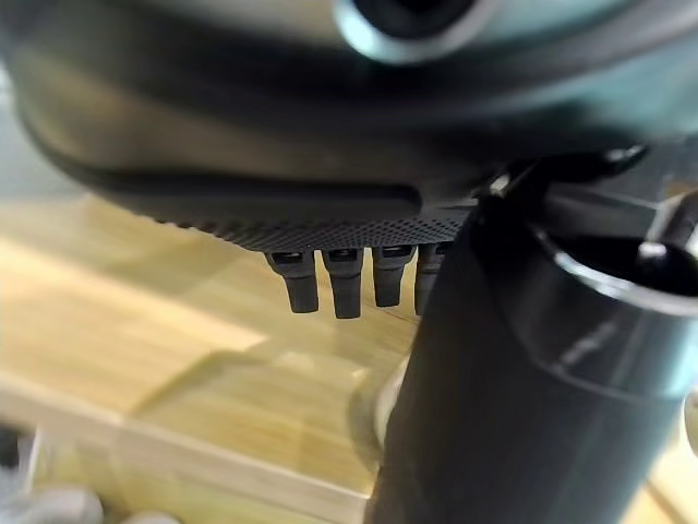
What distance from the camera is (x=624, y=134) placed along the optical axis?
0.051 m

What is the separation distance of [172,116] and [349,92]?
2.8cm

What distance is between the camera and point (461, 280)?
0.206ft

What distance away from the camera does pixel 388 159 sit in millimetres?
56

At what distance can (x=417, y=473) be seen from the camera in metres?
0.072

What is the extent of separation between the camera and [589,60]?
44 millimetres

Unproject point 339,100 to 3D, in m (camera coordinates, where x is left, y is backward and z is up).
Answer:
(0.004, -0.048, 0.025)

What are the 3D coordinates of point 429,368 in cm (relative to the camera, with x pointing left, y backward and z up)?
(-1.4, -7.0, -2.0)

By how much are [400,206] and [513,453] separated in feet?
0.164

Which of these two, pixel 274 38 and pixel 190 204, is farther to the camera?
pixel 190 204

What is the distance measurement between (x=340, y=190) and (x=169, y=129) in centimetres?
2.9

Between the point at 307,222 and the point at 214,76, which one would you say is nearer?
the point at 214,76

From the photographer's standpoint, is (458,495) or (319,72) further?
(458,495)

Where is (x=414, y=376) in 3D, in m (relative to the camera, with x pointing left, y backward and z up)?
(-0.011, -0.074, -0.022)

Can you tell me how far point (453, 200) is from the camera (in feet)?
0.214

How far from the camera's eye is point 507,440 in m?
0.060

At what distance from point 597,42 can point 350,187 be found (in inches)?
1.58

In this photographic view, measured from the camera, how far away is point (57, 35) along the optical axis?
0.140ft

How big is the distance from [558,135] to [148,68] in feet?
0.199

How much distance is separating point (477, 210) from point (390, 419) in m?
0.052

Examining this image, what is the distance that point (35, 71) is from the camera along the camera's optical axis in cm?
4.7
